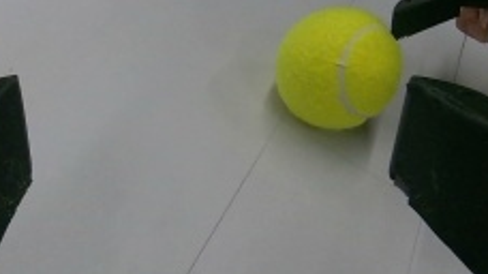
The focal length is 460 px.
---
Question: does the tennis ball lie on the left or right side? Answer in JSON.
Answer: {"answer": "right"}

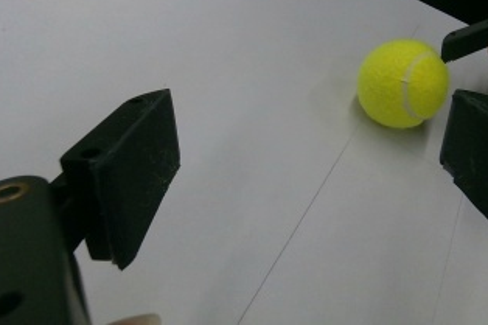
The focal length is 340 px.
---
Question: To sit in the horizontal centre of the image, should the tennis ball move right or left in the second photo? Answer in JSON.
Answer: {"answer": "left"}

